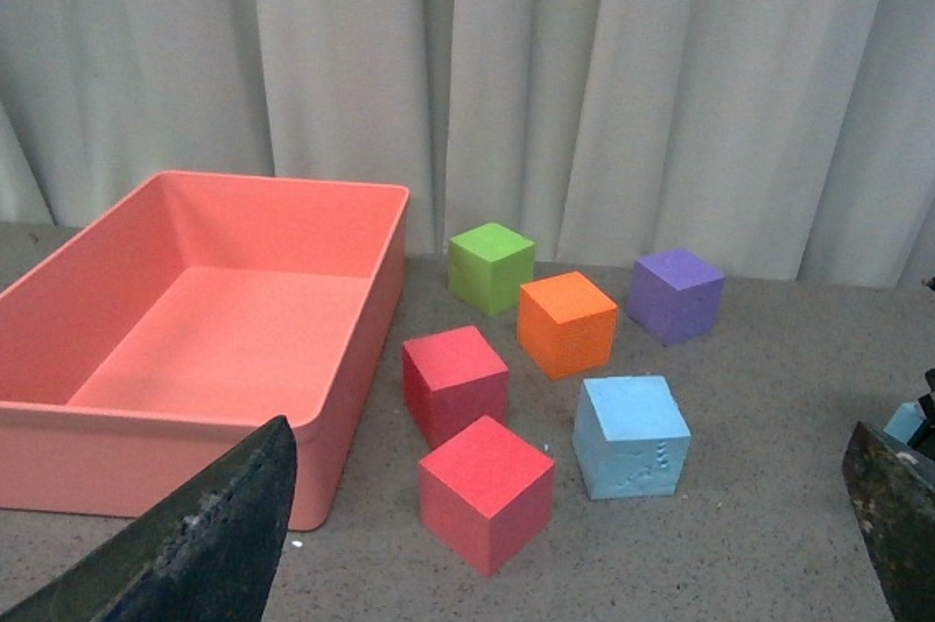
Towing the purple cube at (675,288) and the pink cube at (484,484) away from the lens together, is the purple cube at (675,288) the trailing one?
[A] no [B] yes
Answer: [A] no
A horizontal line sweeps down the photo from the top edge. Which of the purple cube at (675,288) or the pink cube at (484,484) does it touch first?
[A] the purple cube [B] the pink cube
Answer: [A] the purple cube
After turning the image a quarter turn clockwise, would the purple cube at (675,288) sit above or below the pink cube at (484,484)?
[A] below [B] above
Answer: [A] below
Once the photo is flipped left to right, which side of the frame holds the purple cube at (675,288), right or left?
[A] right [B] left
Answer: [B] left
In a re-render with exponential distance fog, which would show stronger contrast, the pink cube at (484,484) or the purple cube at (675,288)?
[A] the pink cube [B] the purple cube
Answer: [A] the pink cube
